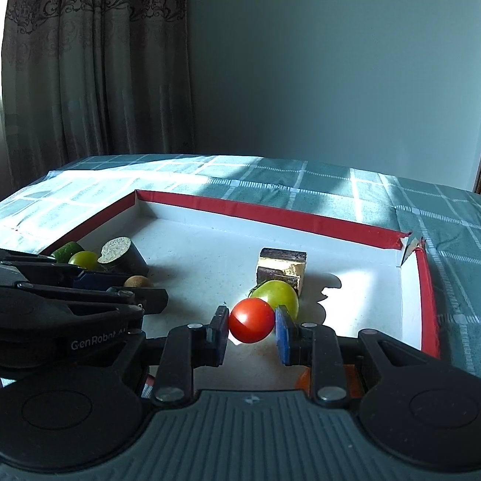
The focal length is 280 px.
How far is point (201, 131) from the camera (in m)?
1.211
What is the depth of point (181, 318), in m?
0.195
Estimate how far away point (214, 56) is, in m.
0.987
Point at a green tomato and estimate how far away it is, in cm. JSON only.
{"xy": [278, 296], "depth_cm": 17.3}
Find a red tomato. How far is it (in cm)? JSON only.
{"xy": [251, 320], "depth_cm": 13.2}
